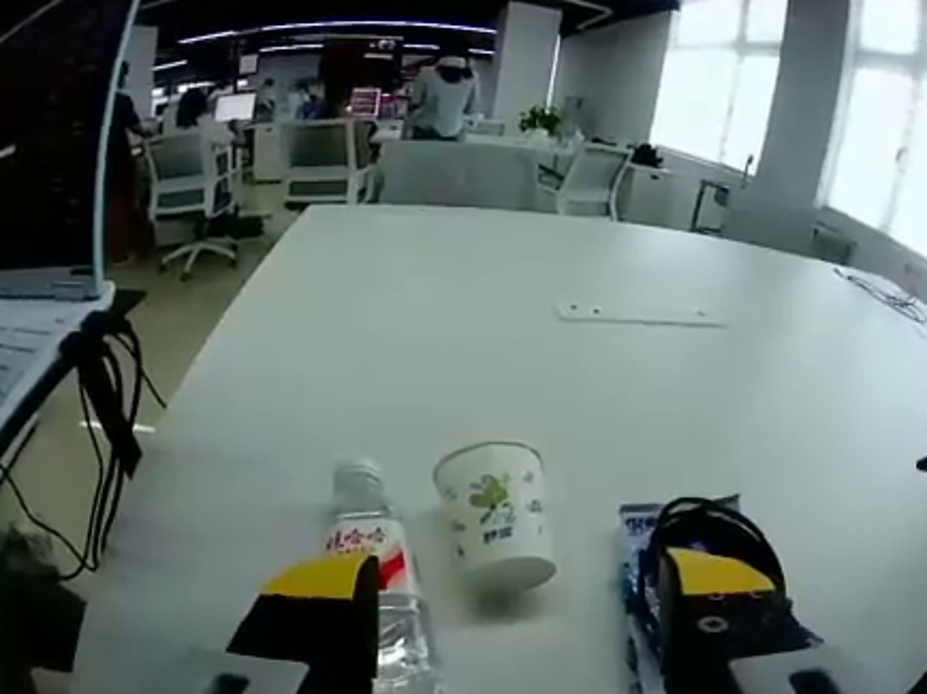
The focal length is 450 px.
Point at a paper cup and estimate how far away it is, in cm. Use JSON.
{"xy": [496, 515], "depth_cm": 23.9}
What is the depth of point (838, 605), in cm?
24.6
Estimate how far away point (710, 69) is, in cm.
331.7
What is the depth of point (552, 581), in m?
0.26
